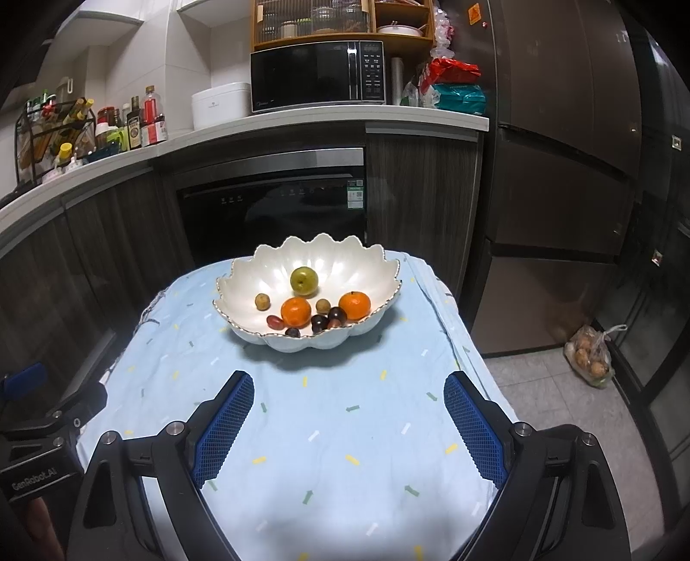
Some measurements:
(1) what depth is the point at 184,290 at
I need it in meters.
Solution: 0.486 m.
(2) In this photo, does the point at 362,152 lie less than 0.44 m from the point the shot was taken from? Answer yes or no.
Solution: No.
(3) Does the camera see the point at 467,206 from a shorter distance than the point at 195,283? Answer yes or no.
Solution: No.
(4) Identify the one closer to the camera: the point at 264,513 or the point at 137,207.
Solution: The point at 264,513.
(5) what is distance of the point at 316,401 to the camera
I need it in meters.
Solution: 0.287 m.
